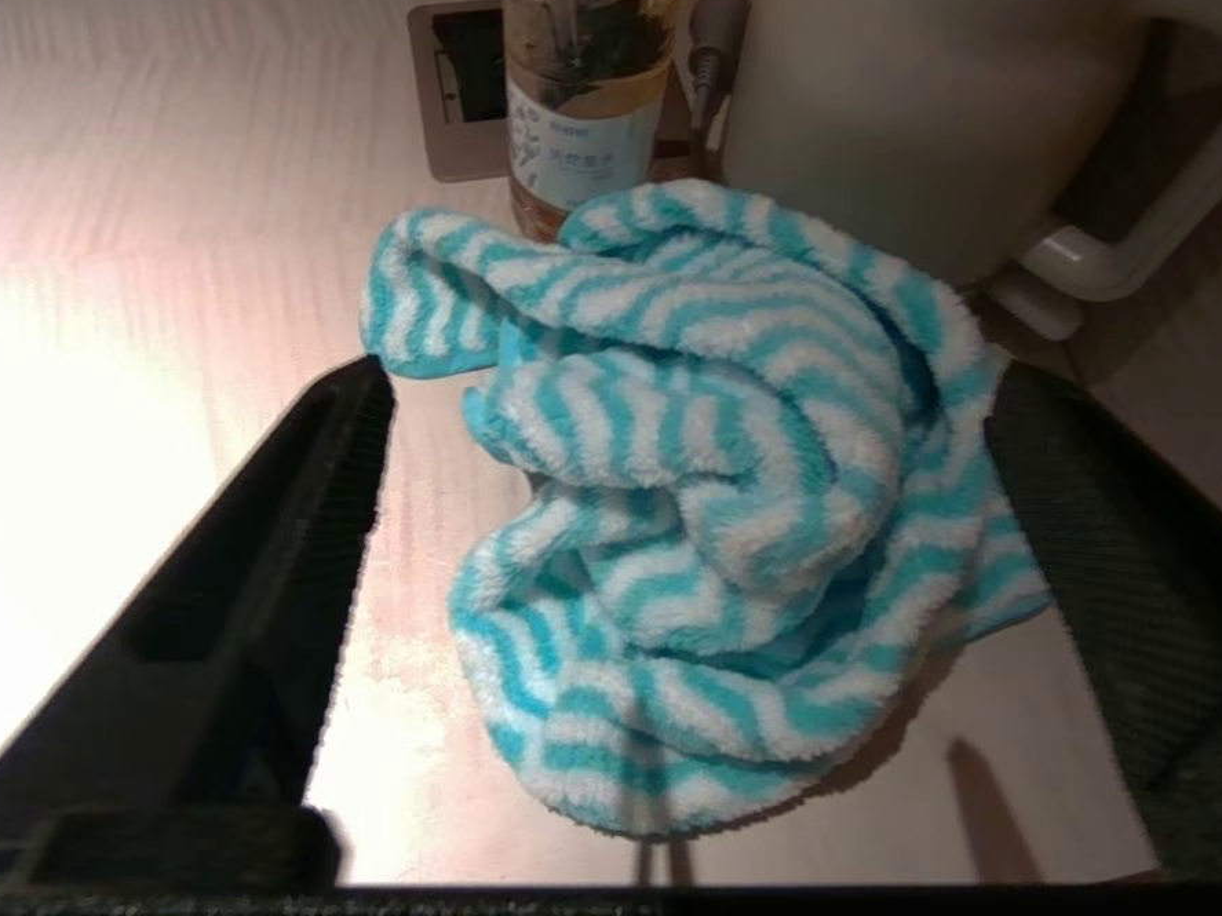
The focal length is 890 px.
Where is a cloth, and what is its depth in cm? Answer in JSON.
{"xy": [704, 504], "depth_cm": 24.7}
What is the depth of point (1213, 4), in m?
0.248
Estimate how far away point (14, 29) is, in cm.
47.0
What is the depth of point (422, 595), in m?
0.336
